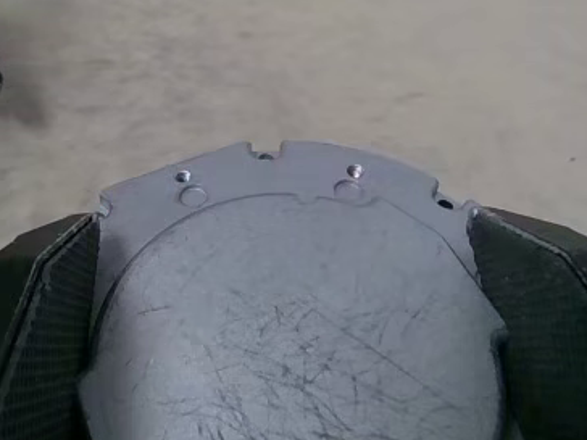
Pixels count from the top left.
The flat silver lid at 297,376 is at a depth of 3.4 in.
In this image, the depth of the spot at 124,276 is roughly 3.8 in.
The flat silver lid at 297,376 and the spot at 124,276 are 1.2 in apart.
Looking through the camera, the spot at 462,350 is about 3.6 in away.
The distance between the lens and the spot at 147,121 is 6.0 in.
